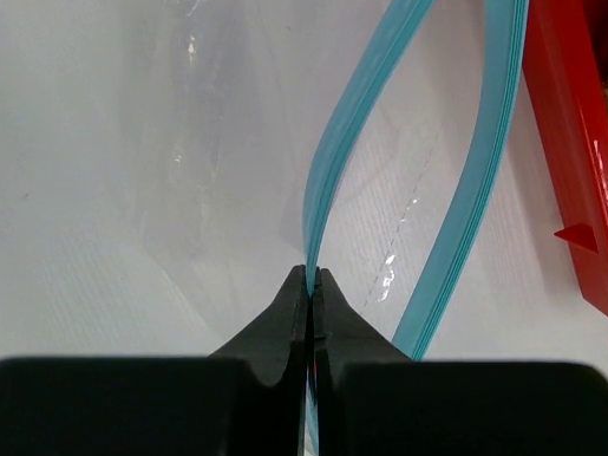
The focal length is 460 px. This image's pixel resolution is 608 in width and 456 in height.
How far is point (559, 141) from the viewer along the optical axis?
0.255 meters

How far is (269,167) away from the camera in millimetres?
282

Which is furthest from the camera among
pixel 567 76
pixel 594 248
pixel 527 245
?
pixel 527 245

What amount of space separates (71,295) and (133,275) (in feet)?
0.139

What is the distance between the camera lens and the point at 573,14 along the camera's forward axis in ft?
0.632

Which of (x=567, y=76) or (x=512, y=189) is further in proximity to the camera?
(x=512, y=189)

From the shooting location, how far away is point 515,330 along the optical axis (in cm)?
31.5

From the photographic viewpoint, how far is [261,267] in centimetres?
29.7

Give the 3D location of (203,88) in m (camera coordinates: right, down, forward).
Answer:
(-0.059, -0.082, 0.270)

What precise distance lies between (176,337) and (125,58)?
0.175m

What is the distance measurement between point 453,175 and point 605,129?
0.310ft

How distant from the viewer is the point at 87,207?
28.4cm

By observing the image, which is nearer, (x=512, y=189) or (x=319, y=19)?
(x=319, y=19)

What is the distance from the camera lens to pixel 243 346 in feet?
0.279

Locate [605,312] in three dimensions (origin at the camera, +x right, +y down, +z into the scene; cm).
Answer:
(18.7, 5.2, 27.7)

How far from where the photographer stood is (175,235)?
0.953ft

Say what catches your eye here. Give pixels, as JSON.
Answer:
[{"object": "clear zip-top bag", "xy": [224, 135]}]
